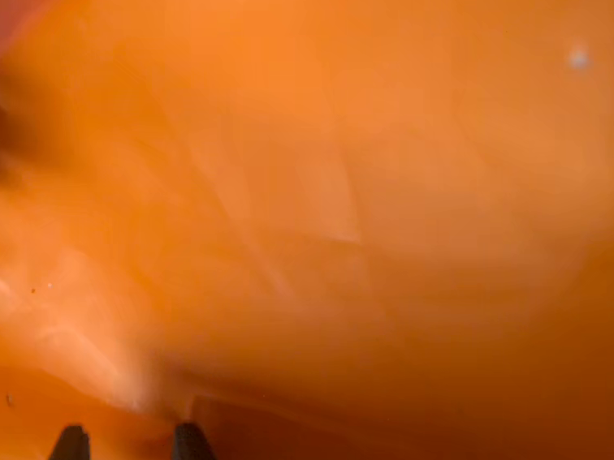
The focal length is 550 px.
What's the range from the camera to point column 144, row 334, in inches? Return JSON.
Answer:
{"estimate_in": 3.8}
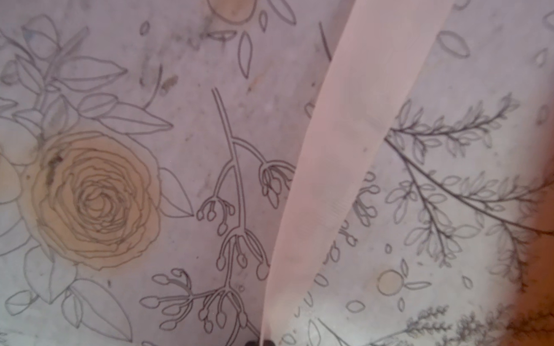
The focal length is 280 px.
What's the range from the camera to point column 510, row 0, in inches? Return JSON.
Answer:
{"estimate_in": 3.4}
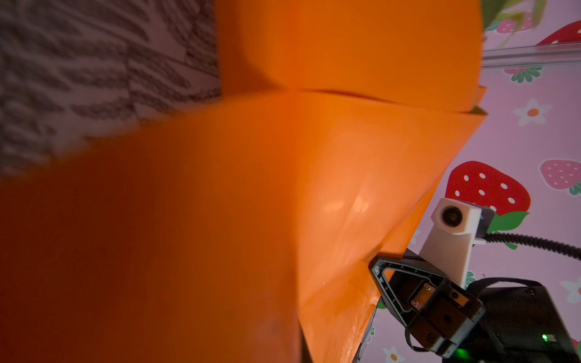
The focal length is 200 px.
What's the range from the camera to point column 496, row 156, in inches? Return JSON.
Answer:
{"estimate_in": 21.2}
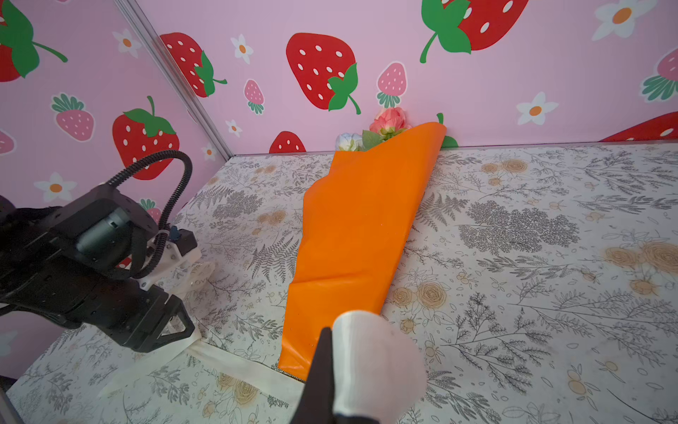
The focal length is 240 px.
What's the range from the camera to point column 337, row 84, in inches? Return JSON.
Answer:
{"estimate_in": 23.1}
